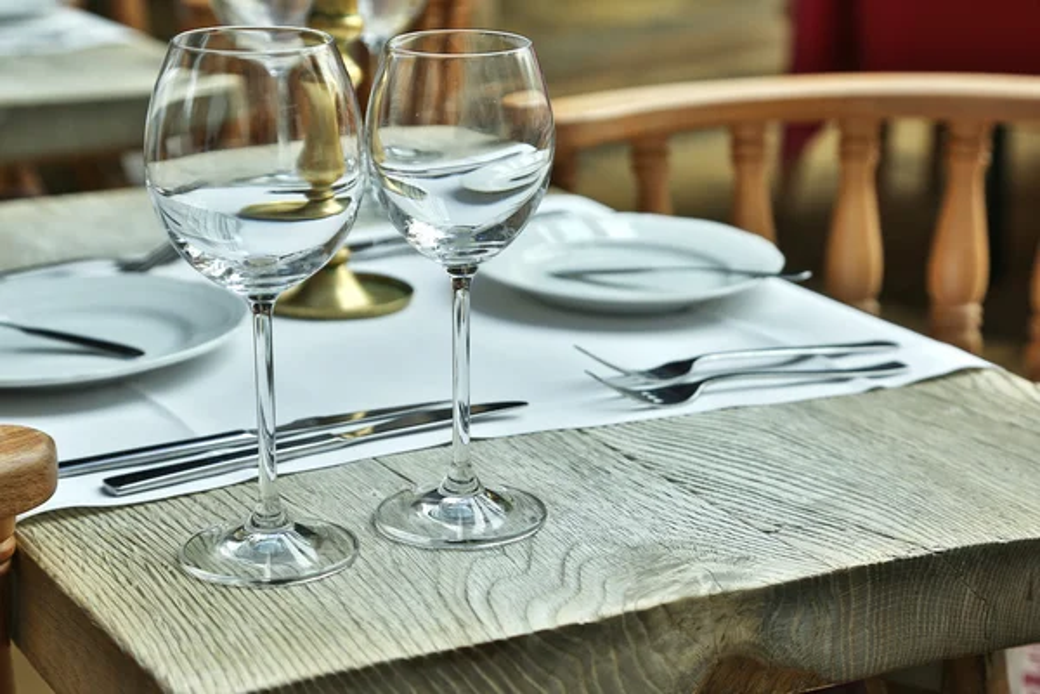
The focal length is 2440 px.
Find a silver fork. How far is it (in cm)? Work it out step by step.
Pixel: (737, 354)
Edge pixels: (574, 347), (897, 344)
Apparent size = sqrt((897 - 574)**2 + (347 - 344)**2) = 323 px
Real size ~ 16.4 cm
Distance from the camera = focal length * real size / apparent size = 2440 * 16.4 / 323 = 123.9 cm
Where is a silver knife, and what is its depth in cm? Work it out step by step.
Pixel: (285, 453)
Edge pixels: (104, 488), (520, 401)
Apparent size = sqrt((520 - 104)**2 + (488 - 401)**2) = 425 px
Real size ~ 19.7 cm
Distance from the camera = focal length * real size / apparent size = 2440 * 19.7 / 425 = 113.1 cm
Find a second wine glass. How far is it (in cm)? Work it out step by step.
Pixel: (259, 231)
Edge pixels: (248, 28), (269, 580)
Apparent size = sqrt((269 - 248)**2 + (580 - 28)**2) = 552 px
Real size ~ 22.5 cm
Distance from the camera = focal length * real size / apparent size = 2440 * 22.5 / 552 = 99.5 cm
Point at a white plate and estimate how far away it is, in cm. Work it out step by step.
Pixel: (630, 252)
Edge pixels: (481, 269), (782, 259)
Apparent size = sqrt((782 - 481)**2 + (269 - 259)**2) = 301 px
Real size ~ 17.6 cm
Distance from the camera = focal length * real size / apparent size = 2440 * 17.6 / 301 = 142.7 cm
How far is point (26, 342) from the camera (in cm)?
127.6
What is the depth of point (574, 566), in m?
1.03
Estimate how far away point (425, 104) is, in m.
1.02
